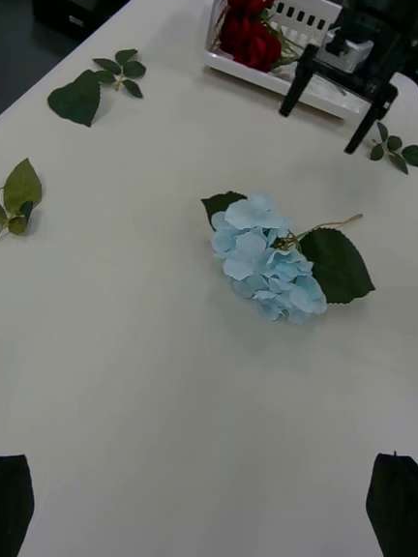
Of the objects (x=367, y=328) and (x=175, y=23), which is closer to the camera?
(x=367, y=328)

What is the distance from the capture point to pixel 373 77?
1.375 ft

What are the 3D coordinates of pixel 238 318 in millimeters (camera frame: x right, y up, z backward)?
(36, -49, -461)

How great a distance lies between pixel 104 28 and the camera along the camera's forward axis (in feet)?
2.44

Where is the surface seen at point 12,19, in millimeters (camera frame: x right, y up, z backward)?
(-1094, 1442, -2066)

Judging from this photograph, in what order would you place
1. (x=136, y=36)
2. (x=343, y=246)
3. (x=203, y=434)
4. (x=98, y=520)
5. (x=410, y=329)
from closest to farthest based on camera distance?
(x=98, y=520), (x=203, y=434), (x=343, y=246), (x=410, y=329), (x=136, y=36)

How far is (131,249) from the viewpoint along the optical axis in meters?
0.47

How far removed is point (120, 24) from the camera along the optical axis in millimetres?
768

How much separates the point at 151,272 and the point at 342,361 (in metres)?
0.26

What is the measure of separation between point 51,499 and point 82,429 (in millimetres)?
60

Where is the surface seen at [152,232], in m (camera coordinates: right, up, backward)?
(-0.074, 0.060, -0.498)

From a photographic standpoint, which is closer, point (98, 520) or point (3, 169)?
point (98, 520)

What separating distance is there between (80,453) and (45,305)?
15.8cm

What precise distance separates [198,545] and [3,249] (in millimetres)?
365

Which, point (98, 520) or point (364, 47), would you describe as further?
point (364, 47)

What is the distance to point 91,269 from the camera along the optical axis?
445 millimetres

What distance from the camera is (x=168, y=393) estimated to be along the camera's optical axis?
0.39 meters

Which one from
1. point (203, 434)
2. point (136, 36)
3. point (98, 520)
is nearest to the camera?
point (98, 520)

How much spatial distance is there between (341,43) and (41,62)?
2.04 m

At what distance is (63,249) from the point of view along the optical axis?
44.9 cm

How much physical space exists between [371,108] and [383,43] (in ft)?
0.22

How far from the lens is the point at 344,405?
43.4 centimetres

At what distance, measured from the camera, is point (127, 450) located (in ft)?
1.15
